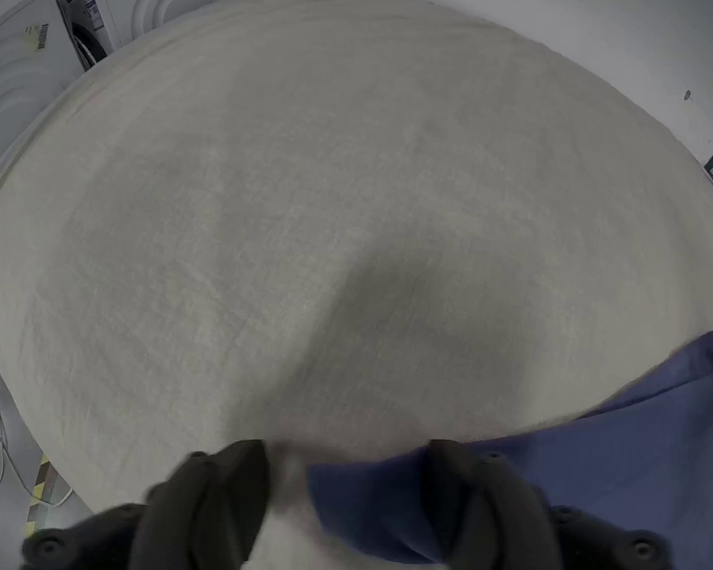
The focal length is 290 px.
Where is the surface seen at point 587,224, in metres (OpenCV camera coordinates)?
(0.167, -0.049, 0.167)

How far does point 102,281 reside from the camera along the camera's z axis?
128 millimetres

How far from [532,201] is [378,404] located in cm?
16.2

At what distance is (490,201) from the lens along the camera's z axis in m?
0.163

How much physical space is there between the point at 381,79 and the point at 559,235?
0.196 meters

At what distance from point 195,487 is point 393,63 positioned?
34.8cm

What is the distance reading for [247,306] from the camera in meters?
0.126

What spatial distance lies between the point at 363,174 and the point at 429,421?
0.447ft

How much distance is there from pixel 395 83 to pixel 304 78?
8.0 cm

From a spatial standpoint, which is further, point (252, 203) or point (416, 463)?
point (252, 203)

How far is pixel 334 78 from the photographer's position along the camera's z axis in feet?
0.719

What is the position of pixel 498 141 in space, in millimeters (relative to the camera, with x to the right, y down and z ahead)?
(109, -113, 193)

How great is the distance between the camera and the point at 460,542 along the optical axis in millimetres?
63

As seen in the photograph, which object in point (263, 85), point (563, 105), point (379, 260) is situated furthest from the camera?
point (563, 105)

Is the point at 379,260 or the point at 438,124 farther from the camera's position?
the point at 438,124

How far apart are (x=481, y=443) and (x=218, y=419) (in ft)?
0.372

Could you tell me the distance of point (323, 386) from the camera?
114mm

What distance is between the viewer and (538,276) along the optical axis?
0.144m

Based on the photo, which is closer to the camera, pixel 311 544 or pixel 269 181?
pixel 311 544

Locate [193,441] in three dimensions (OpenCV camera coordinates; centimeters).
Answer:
(-7.0, 6.5, 9.9)

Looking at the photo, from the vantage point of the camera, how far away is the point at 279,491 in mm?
93

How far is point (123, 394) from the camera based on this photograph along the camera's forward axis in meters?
0.103

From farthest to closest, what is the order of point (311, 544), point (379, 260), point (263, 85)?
point (263, 85)
point (379, 260)
point (311, 544)
